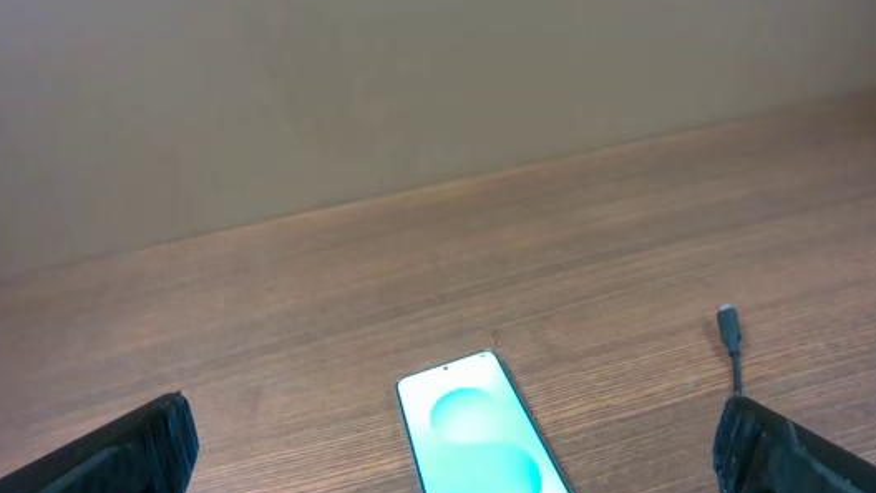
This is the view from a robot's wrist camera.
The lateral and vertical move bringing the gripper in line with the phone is 1.4 cm to the right and 16.2 cm down.
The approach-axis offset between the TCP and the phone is 12.2 cm.
